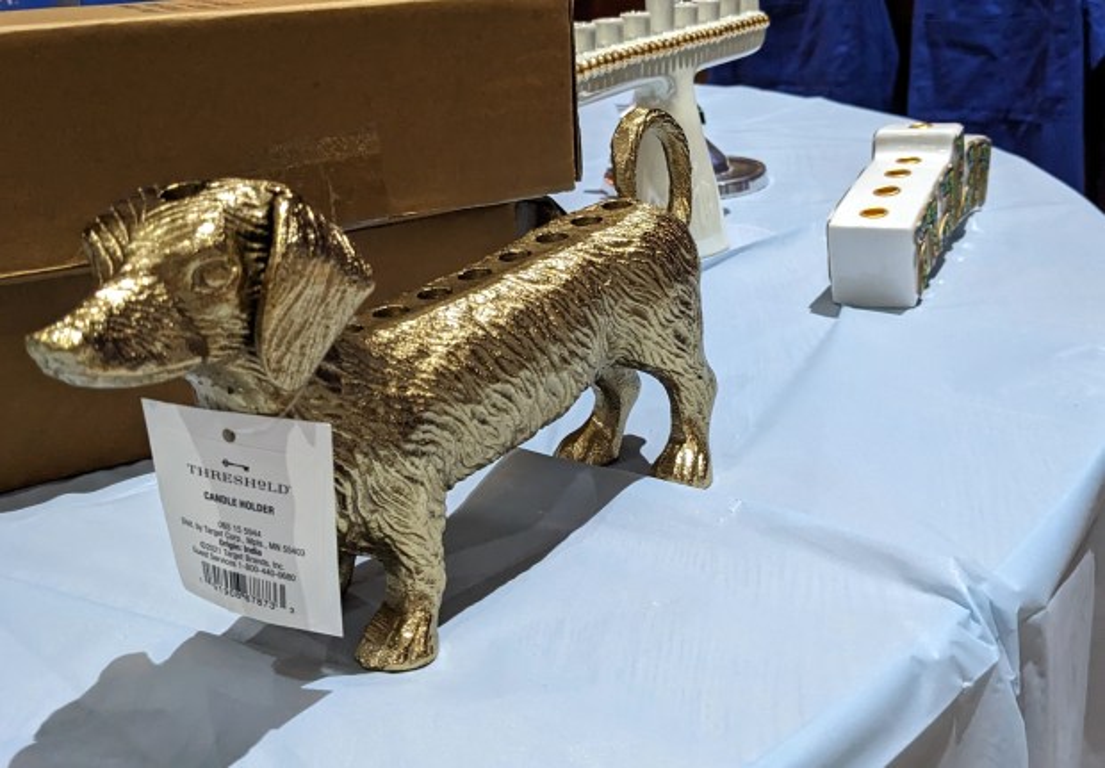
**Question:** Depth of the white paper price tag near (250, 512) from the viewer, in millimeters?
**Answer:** 555

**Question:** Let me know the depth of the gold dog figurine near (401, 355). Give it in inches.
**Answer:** 22.5

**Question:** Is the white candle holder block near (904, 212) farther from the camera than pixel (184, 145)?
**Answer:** yes

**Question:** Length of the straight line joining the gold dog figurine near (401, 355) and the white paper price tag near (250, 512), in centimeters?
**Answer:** 7.0

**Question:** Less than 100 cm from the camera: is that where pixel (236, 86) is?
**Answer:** yes

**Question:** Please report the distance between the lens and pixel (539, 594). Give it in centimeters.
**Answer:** 61.4

